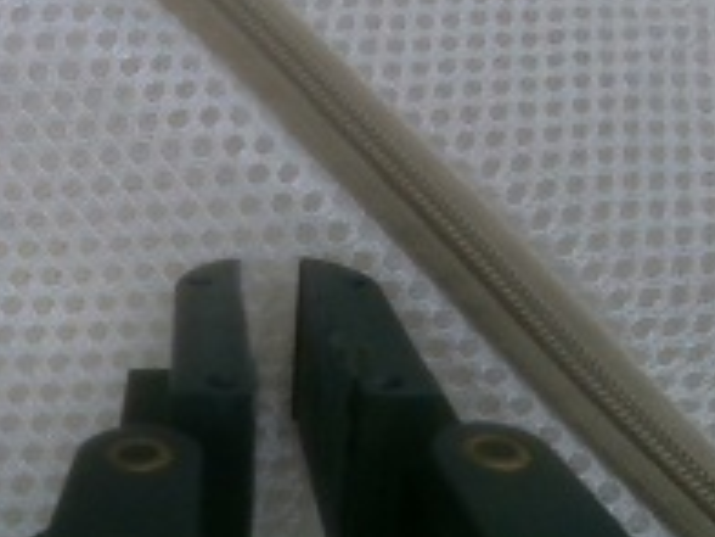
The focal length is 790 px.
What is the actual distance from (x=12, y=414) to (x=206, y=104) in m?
0.044

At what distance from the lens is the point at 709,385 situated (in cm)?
10.6

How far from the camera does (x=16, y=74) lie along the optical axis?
0.091 meters

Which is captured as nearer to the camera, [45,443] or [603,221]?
[45,443]

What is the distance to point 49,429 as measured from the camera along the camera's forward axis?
8.5cm

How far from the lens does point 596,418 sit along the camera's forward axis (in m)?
0.101

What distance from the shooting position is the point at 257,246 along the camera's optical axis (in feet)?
0.316

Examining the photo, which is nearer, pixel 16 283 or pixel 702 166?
pixel 16 283

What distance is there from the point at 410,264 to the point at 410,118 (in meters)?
0.020

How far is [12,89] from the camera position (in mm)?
90

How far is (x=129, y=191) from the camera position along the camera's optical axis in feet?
0.306

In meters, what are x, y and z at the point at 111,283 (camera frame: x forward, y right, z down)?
(0.090, -0.029, 0.002)

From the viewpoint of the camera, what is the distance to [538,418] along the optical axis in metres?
0.100

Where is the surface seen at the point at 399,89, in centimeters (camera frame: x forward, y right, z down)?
(10.8, 0.5, -2.3)

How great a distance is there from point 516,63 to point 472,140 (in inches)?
0.54

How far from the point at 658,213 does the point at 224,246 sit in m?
0.055

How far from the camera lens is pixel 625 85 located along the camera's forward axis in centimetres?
11.4

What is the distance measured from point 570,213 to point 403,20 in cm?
3.4

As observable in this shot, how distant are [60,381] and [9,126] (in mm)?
32

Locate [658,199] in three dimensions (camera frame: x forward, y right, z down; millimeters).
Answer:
(109, 37, -9)
